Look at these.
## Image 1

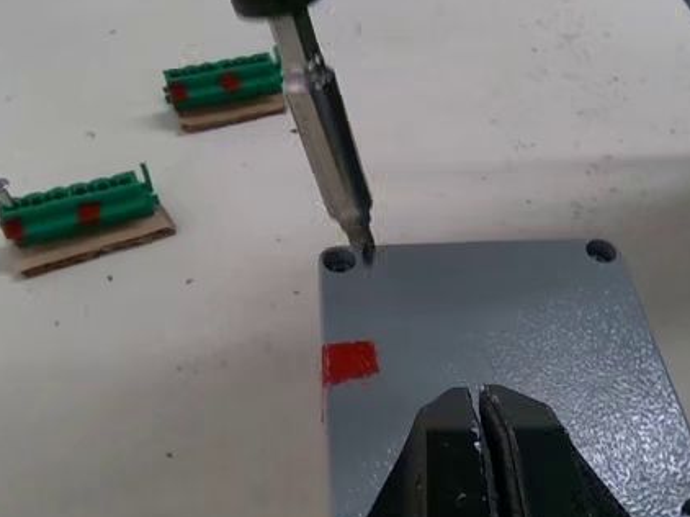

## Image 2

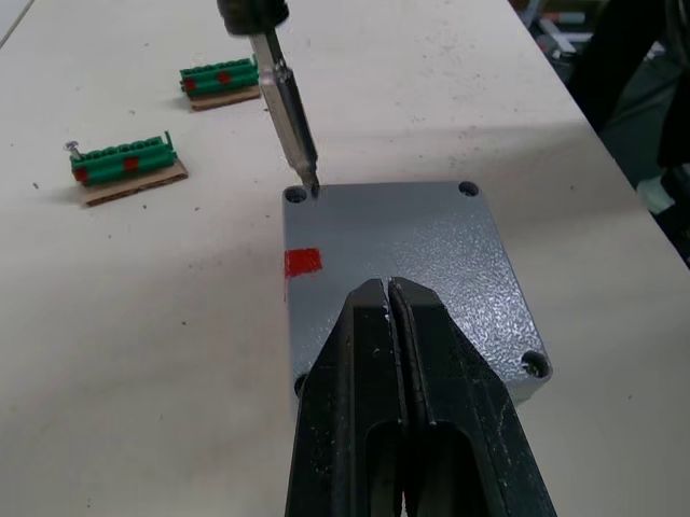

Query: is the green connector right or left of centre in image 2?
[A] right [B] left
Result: B
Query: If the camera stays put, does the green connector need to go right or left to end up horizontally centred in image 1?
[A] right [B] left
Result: A
